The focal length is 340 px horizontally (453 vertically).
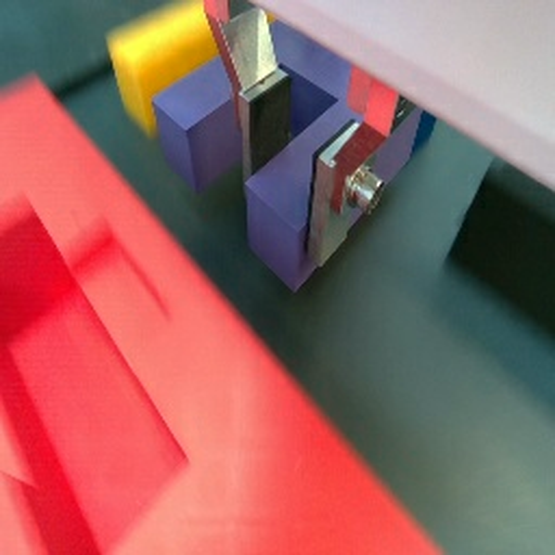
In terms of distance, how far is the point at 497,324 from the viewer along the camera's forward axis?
16.7cm

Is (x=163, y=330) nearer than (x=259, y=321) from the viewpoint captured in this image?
Yes

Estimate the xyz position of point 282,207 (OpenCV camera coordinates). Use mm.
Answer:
(5, -23, 141)

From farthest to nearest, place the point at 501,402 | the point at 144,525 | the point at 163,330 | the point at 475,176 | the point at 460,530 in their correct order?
1. the point at 475,176
2. the point at 501,402
3. the point at 460,530
4. the point at 163,330
5. the point at 144,525

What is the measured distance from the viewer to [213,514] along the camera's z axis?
0.080 m

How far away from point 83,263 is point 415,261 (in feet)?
0.525

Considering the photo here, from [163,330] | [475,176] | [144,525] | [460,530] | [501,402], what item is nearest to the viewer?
[144,525]

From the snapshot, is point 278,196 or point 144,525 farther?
point 278,196

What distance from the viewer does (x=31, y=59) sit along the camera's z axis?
0.248m

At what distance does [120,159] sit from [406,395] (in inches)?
8.10

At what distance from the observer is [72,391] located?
142 millimetres

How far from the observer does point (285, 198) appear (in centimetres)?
14.3

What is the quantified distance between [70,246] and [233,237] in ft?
0.296

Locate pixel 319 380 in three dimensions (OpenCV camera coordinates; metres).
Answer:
(0.022, 0.034, 0.154)

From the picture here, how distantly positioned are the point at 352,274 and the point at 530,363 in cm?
8.7

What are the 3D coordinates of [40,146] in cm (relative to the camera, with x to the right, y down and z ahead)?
(-10.0, -4.4, 14.6)

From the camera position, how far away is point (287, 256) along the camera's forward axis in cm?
14.8

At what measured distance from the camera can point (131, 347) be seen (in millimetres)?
111

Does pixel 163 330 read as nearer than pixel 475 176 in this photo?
Yes

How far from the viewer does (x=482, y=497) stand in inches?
5.14

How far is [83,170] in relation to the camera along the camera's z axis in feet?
0.454

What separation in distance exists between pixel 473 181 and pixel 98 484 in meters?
0.238

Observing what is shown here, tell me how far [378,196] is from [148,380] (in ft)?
0.292
